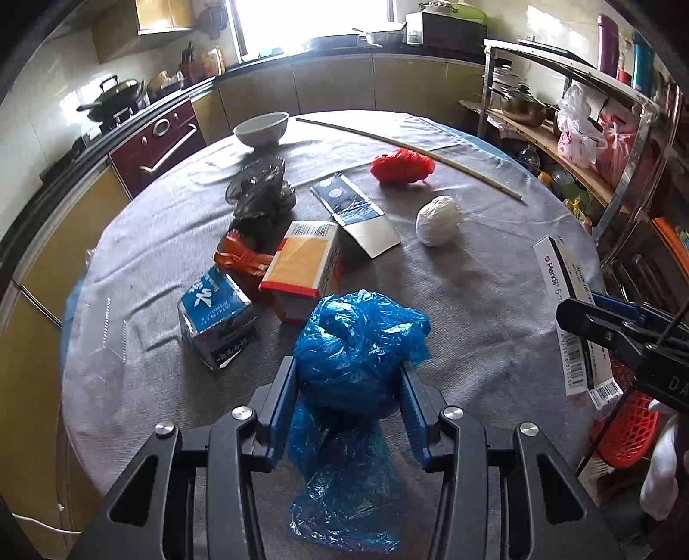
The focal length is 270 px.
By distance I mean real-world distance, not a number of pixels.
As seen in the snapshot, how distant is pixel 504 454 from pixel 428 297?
17.9 cm

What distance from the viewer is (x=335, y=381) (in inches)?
4.24

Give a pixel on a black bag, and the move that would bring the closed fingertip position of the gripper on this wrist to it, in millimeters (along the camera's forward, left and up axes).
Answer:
(263, 198), offset (113, 80, 132)

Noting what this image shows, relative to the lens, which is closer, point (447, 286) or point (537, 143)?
point (447, 286)

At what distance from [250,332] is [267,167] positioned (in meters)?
0.184

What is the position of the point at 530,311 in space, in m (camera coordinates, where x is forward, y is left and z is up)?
(0.209, -0.180, -0.015)

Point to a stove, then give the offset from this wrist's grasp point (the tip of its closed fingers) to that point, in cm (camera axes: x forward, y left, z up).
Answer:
(150, 142), offset (45.3, 63.3, 53.8)

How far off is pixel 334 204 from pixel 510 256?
0.198m

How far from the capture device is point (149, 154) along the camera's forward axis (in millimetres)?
590

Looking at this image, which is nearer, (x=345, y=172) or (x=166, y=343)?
(x=166, y=343)

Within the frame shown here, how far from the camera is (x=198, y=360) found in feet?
0.701

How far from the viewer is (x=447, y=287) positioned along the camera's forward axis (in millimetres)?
235

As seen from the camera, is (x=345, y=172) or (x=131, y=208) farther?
(x=131, y=208)

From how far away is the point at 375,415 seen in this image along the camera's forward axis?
4.54 inches

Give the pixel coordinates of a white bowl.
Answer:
(261,128)

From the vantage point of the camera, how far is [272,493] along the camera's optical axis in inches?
5.80

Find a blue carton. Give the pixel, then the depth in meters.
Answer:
(215, 319), 0.187 meters

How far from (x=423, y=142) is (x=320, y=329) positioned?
18.00 inches

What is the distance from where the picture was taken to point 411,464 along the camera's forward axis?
0.153 meters

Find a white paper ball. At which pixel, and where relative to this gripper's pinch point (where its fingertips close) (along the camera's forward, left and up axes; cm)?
(438, 220), offset (11.1, -9.3, 10.9)

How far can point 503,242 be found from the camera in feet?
0.864

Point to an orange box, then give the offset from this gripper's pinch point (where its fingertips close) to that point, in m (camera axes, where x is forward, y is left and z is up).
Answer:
[304,267], offset (0.070, 0.030, 0.056)

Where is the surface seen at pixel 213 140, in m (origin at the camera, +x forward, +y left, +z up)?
(1.050, 0.661, 0.788)
